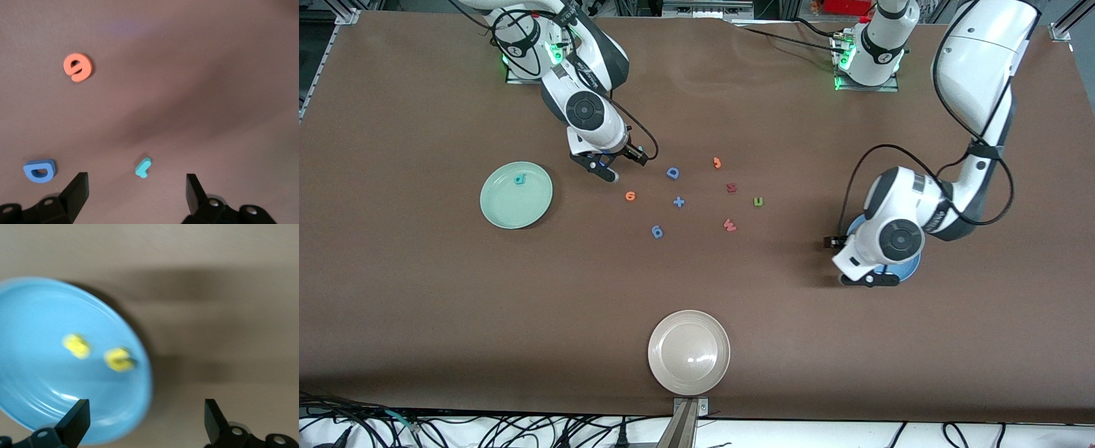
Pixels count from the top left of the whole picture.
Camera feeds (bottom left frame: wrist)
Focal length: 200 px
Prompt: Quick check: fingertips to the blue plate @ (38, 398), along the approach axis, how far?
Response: about 7.5 centimeters

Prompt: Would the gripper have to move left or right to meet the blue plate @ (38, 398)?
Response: left

